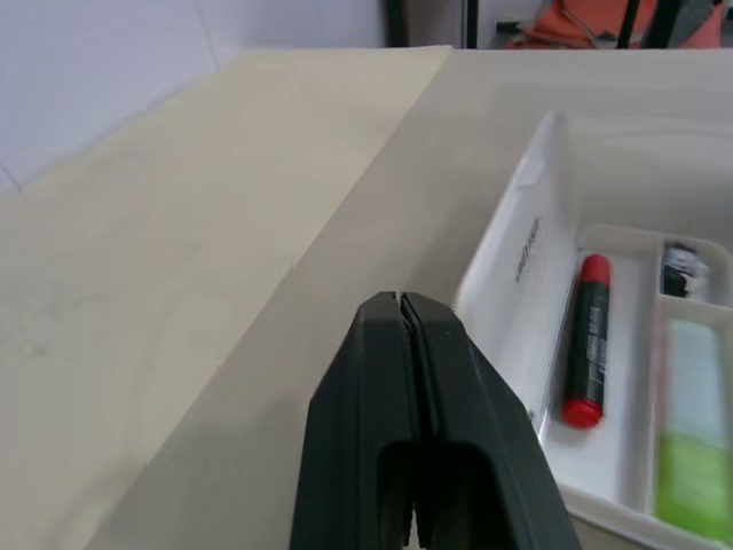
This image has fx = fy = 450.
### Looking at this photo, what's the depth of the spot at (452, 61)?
About 59.5cm.

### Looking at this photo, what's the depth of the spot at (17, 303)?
About 33.4cm.

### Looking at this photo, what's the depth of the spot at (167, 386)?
About 25.7cm.

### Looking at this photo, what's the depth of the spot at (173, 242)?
About 36.9cm.

